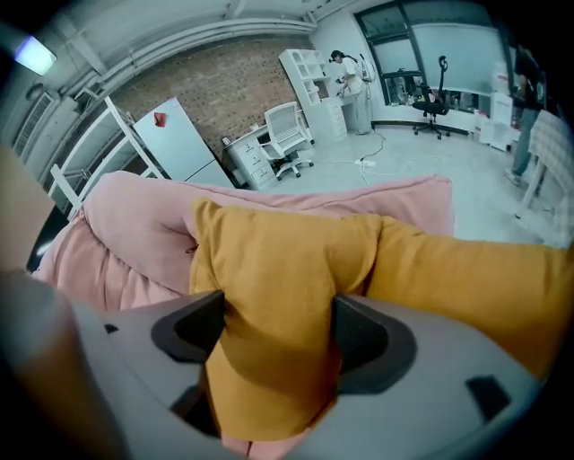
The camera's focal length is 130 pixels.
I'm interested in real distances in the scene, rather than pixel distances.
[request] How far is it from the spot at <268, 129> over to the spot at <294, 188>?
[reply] 0.69 meters
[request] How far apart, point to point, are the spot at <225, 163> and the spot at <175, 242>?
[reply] 2.10 meters
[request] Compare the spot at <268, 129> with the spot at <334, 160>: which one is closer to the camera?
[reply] The spot at <268, 129>
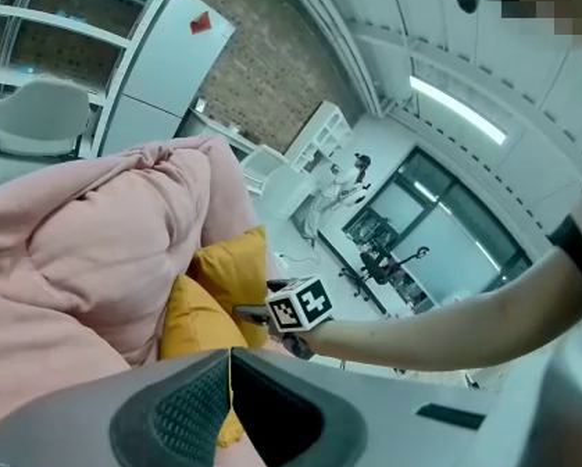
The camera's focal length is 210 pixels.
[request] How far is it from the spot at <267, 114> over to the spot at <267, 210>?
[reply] 1.35 meters
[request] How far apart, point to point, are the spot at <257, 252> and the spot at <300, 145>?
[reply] 3.03 meters
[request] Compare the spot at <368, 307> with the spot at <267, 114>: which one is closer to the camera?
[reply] The spot at <267, 114>
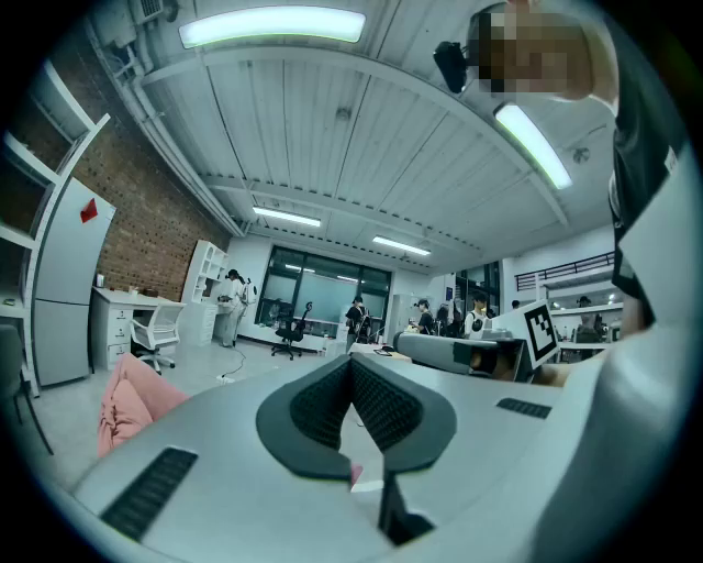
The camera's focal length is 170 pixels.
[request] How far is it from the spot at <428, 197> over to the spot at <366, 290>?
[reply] 3.04 meters
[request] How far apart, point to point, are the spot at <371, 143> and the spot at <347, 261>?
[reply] 3.25 meters
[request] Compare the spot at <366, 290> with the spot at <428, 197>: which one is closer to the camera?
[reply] The spot at <428, 197>
